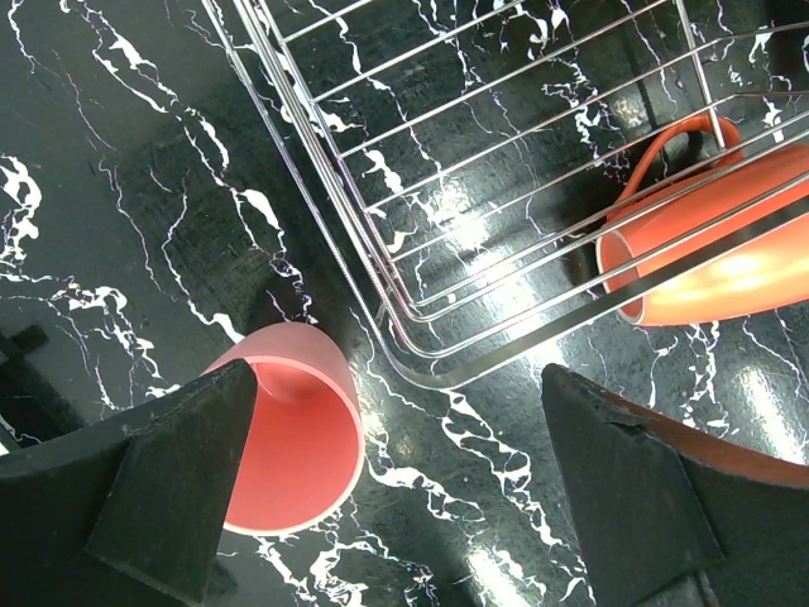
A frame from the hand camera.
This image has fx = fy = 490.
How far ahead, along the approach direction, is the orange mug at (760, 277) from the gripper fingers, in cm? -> Roughly 8.4 centimeters.
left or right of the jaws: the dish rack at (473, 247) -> Right.
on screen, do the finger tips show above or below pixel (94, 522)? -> Above.
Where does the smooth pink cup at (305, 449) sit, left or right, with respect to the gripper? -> Left.
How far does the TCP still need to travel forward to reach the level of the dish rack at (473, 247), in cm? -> Roughly 13.6 centimeters.
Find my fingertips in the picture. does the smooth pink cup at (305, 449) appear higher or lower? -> Lower.
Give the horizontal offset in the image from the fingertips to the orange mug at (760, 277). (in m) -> 0.173 meters to the right.
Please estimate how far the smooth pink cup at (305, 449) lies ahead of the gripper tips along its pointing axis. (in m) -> Roughly 0.023 meters.
